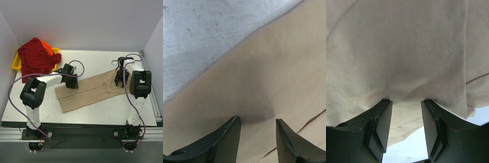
The remaining forward travel before the fingers are even with the cloth at (306,61) is 48 mm.
Seen from the wrist camera, the cloth at (306,61) is offset from the fingertips by 45 mm right.
